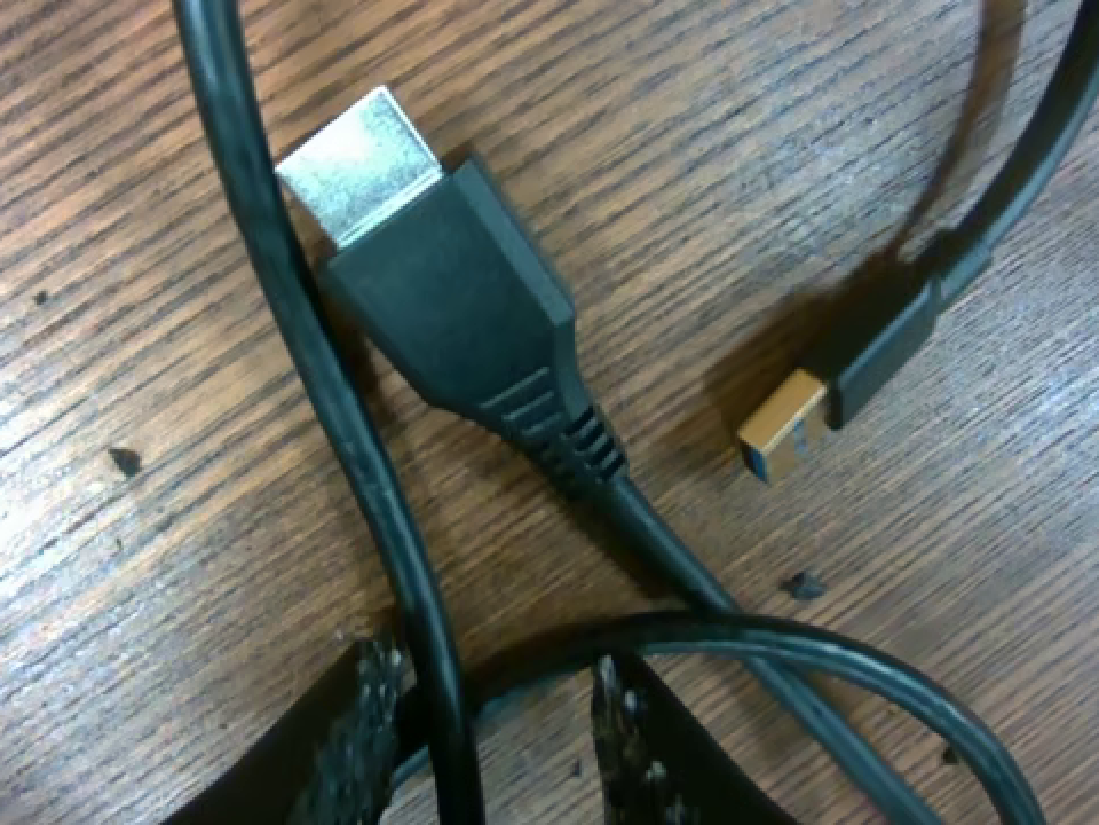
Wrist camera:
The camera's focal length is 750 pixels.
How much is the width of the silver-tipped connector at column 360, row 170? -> My estimate is 1.4 cm.
